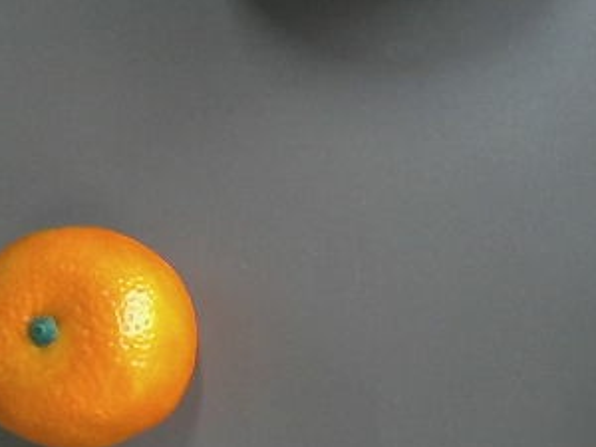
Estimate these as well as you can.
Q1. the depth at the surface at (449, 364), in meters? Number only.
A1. 0.315

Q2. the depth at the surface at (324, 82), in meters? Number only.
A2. 0.348

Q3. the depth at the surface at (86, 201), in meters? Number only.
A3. 0.350

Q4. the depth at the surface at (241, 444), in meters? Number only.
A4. 0.320

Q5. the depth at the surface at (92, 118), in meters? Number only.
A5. 0.358

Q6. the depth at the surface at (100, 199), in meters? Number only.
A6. 0.350

